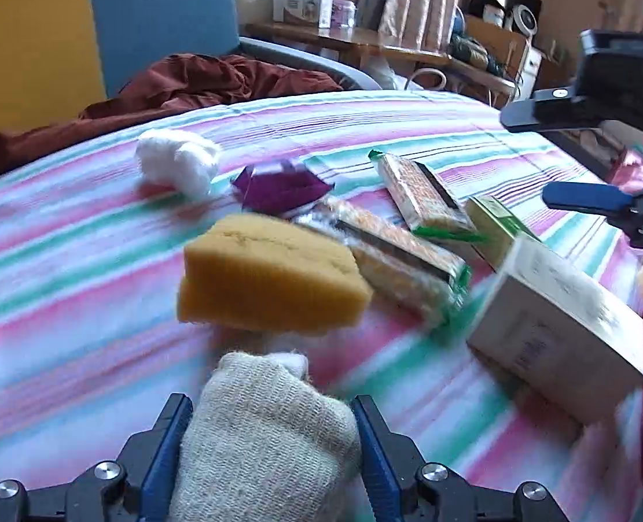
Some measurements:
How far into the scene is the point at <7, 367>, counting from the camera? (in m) 0.116 meters
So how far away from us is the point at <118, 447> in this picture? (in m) 0.107 meters
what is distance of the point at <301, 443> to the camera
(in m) 0.083 meters
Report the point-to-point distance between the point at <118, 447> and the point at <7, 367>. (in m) 0.078 meters
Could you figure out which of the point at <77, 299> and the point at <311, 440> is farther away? the point at <77, 299>
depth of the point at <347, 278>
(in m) 0.133 meters
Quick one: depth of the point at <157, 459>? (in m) 0.070 meters
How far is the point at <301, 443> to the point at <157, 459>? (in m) 0.037 meters
